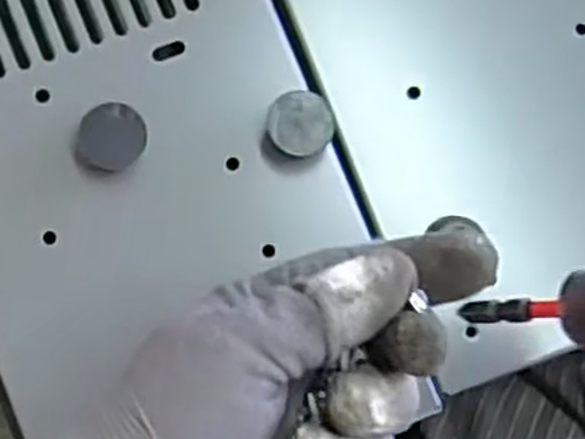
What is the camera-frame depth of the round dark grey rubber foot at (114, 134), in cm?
34.5
